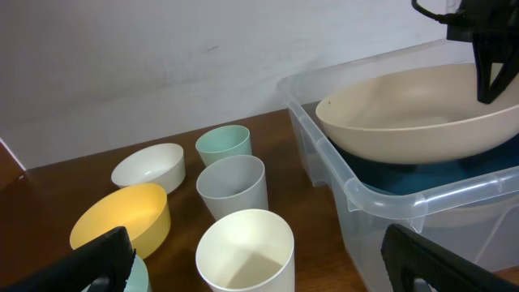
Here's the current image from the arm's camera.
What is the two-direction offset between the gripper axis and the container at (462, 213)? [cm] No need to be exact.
right: 13; down: 4
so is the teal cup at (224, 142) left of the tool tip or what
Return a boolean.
True
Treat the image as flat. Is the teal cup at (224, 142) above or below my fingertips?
Above
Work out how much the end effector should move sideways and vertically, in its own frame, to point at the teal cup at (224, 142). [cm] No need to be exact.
left: 5; down: 10
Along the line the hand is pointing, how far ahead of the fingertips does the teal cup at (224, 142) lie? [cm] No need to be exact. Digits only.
29
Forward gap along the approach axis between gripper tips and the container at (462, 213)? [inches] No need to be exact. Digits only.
2
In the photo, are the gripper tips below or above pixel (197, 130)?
Below
